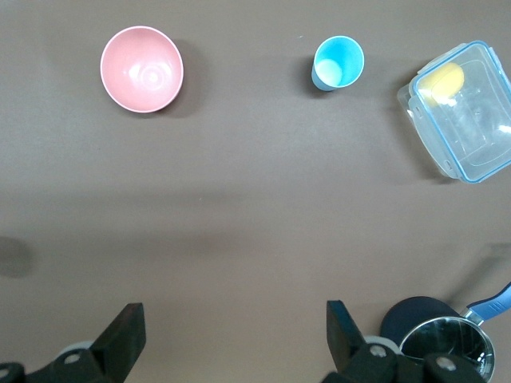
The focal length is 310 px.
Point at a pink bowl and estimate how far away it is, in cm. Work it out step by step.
Position in the image: (140, 60)
Edges: (142, 26), (142, 112)
Span in pixels = 112 - 26 = 86 px
Physical span ≈ 13.3 cm
Distance = focal length × physical span / span in pixels = 310 × 13.3 / 86 = 47.9 cm
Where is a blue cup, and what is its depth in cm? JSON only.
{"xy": [338, 67], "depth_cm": 53.2}
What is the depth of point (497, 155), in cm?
50.3
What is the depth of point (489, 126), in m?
0.50
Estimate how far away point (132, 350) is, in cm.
13.4
